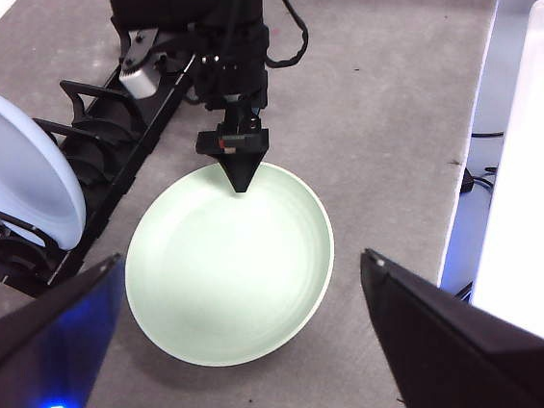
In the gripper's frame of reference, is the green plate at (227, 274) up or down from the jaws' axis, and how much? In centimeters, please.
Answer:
The gripper should go 16 cm down.
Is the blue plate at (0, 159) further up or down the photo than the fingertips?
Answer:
The blue plate at (0, 159) is further up in the photo.
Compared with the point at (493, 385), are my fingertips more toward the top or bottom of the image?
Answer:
The fingertips are nearer the top of the image than the point at (493, 385).
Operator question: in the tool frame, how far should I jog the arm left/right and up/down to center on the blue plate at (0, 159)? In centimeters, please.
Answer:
It's 25 cm left and 7 cm down in the gripper's frame.
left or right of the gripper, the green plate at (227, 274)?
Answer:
Pretty sure it's left.
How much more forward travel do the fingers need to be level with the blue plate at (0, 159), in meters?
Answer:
0.32 m ahead.
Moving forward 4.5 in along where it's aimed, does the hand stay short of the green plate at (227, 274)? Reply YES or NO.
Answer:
YES
